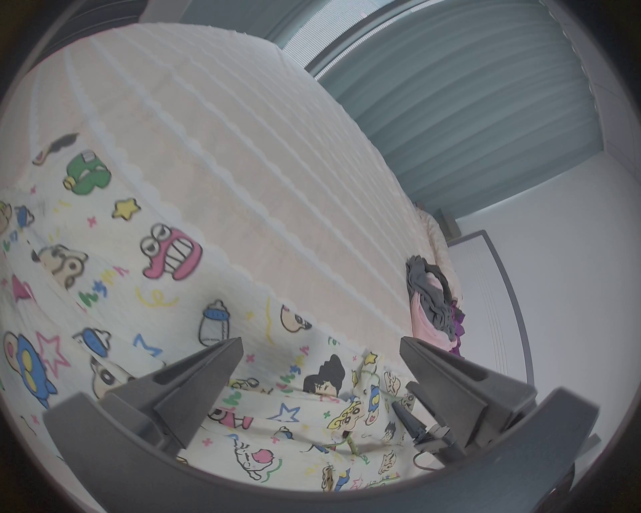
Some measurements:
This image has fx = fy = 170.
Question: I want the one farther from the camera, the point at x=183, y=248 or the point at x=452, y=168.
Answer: The point at x=452, y=168.

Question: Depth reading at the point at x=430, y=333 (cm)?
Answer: 36.5 cm.

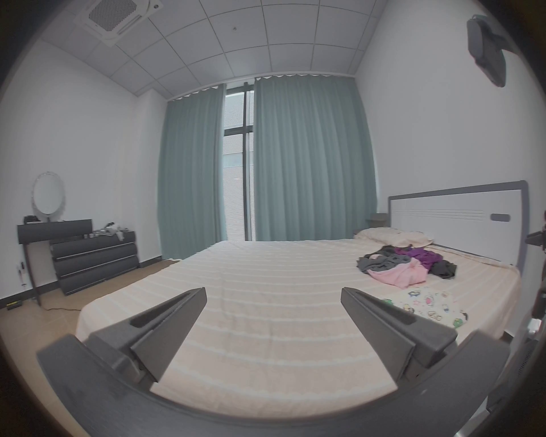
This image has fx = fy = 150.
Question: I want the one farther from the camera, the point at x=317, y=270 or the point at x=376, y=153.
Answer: The point at x=376, y=153.

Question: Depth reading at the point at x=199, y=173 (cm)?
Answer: 197.6 cm.

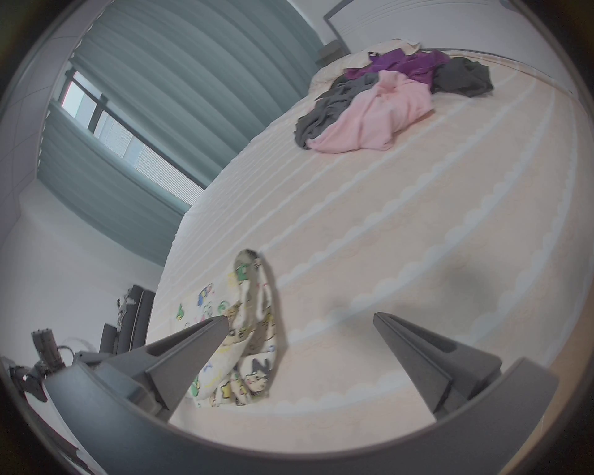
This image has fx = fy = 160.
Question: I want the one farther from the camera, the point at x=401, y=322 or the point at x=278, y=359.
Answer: The point at x=278, y=359.

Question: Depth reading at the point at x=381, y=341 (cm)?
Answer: 11.4 cm.

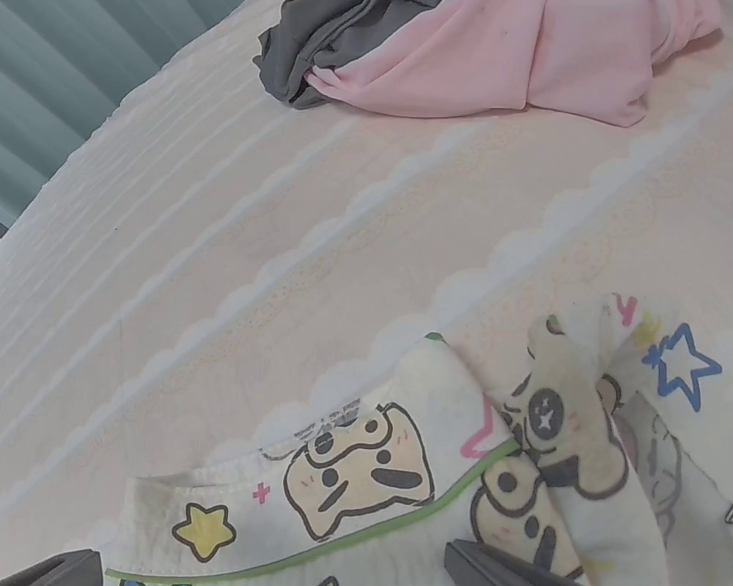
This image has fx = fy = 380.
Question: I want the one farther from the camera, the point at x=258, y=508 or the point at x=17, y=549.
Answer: The point at x=17, y=549.

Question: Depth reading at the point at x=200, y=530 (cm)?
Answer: 10.7 cm.

